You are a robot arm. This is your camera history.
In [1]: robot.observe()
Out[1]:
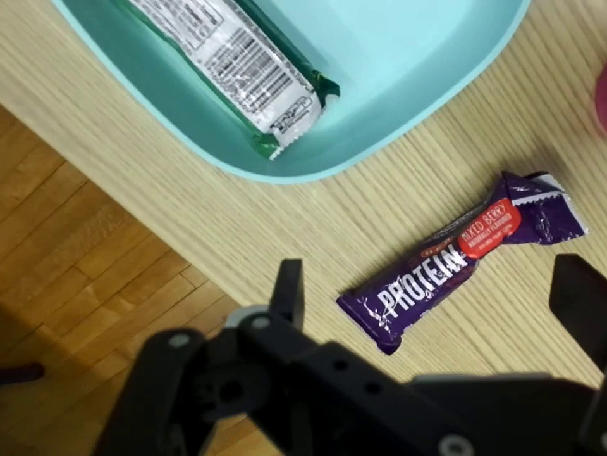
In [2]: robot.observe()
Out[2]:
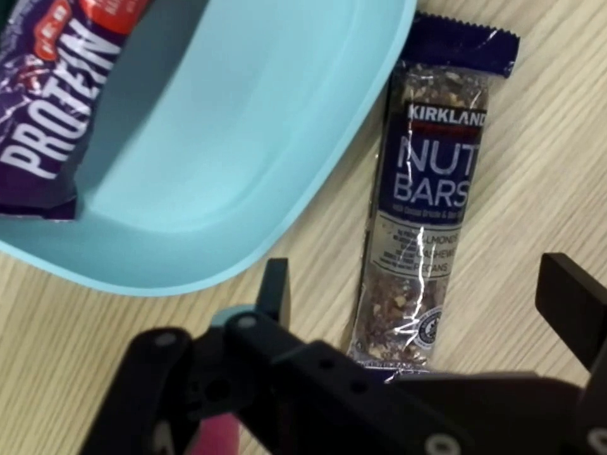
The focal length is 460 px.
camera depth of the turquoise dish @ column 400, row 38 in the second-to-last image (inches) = 9
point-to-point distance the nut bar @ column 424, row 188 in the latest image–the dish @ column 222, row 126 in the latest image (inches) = 3
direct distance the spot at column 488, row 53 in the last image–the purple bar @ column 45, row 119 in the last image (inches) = 6
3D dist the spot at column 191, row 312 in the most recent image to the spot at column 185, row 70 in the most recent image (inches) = 4
